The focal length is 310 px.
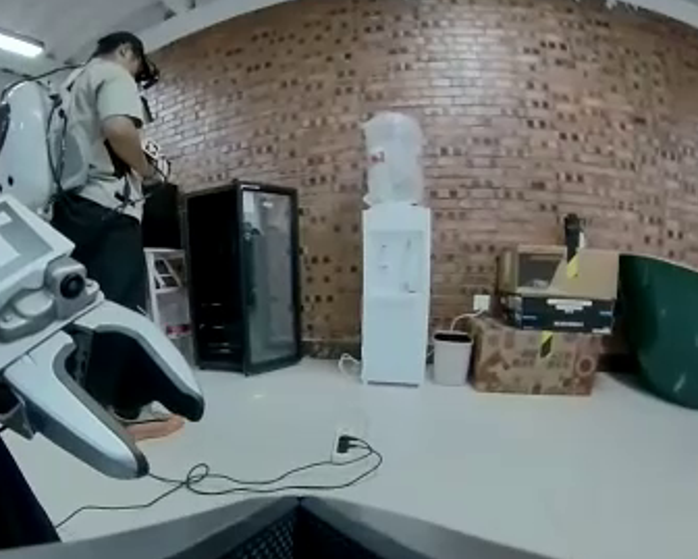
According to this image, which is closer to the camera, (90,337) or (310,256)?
(90,337)

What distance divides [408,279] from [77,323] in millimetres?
1376

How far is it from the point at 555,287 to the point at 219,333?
1.780 m

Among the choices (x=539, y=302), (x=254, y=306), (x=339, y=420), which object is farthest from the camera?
(x=254, y=306)

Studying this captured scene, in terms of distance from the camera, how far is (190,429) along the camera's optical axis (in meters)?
0.995

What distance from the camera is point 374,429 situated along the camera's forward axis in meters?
1.064

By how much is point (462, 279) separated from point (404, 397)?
2.686ft

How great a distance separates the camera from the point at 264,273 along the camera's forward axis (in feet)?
5.731

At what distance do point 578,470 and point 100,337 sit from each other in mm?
1202

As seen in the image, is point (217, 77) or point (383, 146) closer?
point (383, 146)

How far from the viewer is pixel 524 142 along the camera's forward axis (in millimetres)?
1722

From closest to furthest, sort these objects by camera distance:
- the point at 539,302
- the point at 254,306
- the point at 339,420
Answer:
1. the point at 339,420
2. the point at 539,302
3. the point at 254,306

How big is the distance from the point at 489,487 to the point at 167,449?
102.8cm

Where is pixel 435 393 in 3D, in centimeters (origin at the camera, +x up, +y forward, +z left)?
(-52.4, 140.2, -41.9)

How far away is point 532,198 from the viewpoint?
173.2cm

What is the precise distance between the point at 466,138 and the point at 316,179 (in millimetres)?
907

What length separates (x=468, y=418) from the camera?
1144mm

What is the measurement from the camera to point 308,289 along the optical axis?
6.514 ft

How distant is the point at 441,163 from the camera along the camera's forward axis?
181.1 cm

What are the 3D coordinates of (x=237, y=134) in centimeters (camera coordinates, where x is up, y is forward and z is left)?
(100.4, 199.6, 71.4)

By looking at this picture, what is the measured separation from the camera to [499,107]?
5.687ft

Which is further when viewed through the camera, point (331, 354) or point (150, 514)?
point (331, 354)

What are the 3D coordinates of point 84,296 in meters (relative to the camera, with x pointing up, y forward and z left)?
(-0.004, 0.164, 0.173)
